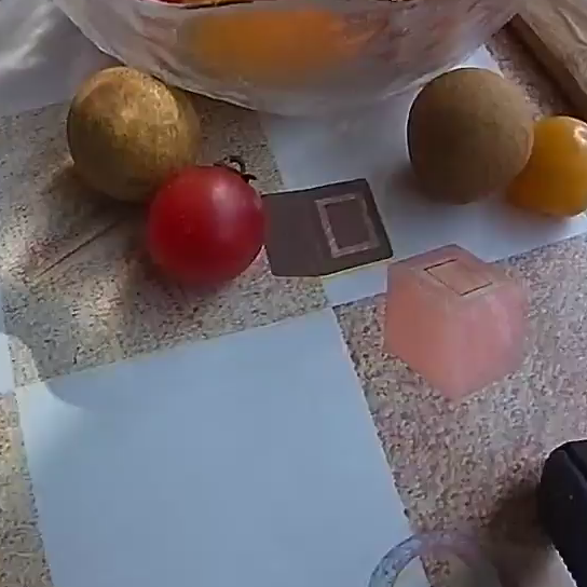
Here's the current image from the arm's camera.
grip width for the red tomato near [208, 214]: 2 cm
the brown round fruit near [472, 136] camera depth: 12 cm
